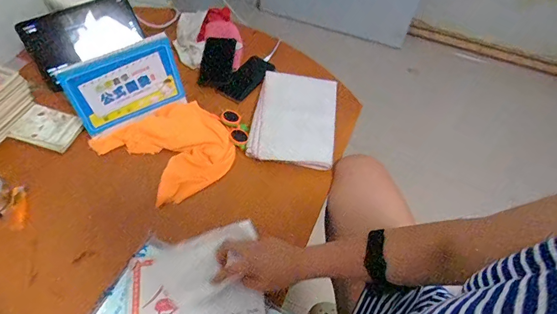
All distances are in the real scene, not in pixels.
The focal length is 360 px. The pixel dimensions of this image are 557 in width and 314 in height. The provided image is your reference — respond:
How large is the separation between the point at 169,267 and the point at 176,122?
306 millimetres

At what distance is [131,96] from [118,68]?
0.06 meters

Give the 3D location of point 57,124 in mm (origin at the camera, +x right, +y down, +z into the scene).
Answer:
(-452, -66, 737)

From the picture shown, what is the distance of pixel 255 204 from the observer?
71.6 cm

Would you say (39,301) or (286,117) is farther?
(286,117)

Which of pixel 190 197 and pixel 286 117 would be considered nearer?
pixel 190 197

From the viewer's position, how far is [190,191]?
701 mm

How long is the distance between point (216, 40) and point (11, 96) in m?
0.45

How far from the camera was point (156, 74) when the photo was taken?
2.355 feet

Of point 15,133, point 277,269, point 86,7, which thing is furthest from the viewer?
point 86,7

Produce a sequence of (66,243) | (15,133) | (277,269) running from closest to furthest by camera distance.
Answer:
(277,269)
(66,243)
(15,133)

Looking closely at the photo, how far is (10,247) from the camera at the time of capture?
613 mm

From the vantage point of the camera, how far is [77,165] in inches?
27.71

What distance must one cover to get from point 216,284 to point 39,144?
45.6cm

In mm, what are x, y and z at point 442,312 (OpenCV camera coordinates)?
(126, 119, 275)

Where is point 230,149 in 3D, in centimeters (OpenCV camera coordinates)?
(-9.7, -1.4, 72.3)

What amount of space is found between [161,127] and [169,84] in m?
0.09

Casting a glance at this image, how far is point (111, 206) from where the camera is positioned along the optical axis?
2.239 ft

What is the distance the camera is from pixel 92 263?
63.2cm

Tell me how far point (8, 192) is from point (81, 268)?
197 mm

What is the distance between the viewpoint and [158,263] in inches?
22.57

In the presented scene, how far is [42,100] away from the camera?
807mm

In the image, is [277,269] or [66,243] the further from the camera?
[66,243]
